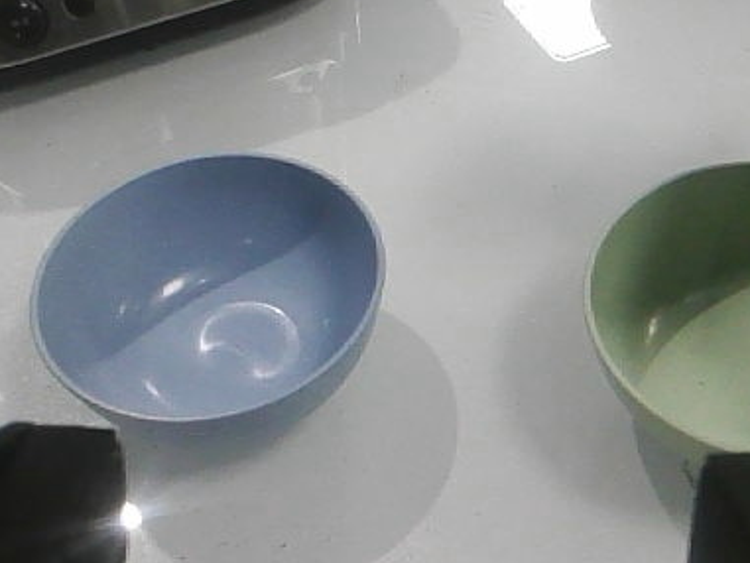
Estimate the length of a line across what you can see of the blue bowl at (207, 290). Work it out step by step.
Physical size ~ 13.4 cm
Edges: (33, 304), (383, 284)
Apparent size = sqrt((383 - 33)**2 + (304 - 284)**2) = 351 px
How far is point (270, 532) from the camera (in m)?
0.365
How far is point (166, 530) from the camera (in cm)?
36.7
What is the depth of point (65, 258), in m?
0.390
